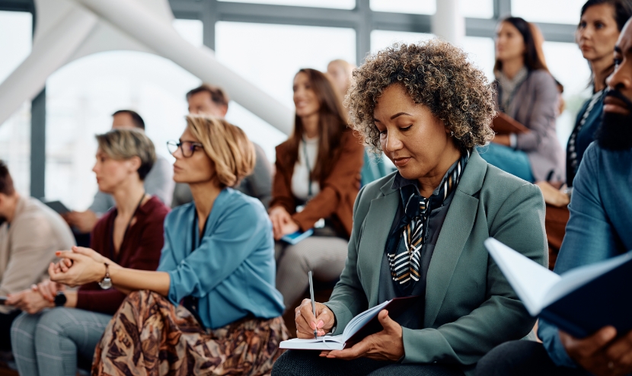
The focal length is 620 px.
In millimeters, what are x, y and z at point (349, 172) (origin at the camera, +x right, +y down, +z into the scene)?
(167, -77, 3074)

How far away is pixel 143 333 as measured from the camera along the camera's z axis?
2035 millimetres

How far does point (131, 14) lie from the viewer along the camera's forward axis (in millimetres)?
4895

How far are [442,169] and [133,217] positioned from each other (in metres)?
1.66

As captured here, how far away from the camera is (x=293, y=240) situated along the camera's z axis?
2.94 meters

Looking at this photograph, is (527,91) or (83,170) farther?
(83,170)

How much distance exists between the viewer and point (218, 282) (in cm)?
230

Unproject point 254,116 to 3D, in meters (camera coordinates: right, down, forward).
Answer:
(-0.51, -0.60, 5.20)

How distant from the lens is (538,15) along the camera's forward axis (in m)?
6.45

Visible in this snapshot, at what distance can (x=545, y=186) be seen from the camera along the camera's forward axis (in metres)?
2.35

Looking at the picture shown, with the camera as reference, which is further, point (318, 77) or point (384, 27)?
point (384, 27)

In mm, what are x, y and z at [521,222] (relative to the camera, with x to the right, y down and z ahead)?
(456, 77, 1388)

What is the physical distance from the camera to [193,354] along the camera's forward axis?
6.88 feet

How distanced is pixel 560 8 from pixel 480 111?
5621mm

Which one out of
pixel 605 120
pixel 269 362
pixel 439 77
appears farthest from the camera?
pixel 269 362

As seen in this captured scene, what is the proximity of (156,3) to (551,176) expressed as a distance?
386 centimetres

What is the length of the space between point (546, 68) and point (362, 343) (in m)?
2.47

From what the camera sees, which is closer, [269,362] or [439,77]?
[439,77]

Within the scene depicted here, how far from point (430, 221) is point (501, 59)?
7.07 ft

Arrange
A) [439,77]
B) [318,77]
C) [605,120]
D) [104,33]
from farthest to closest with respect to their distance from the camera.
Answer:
[104,33]
[318,77]
[439,77]
[605,120]

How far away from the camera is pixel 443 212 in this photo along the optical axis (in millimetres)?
1511

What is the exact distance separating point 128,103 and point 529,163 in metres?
4.04

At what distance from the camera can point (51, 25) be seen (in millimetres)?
5543
